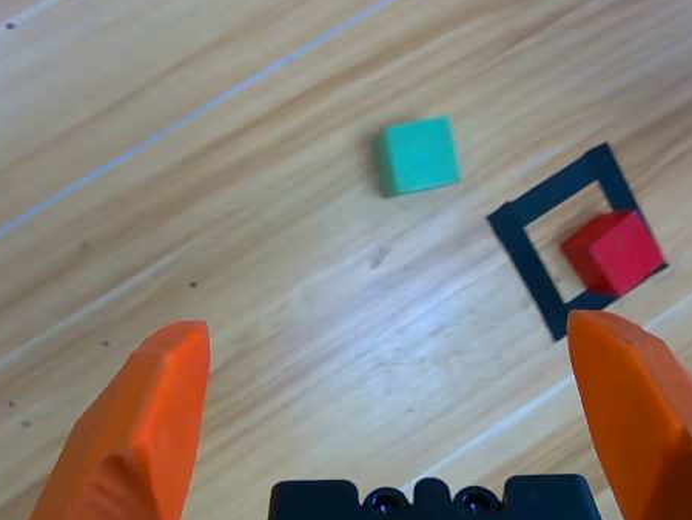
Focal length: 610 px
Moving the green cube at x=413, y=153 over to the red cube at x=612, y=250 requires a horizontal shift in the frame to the right.
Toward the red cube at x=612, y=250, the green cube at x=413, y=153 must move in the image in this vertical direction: down.
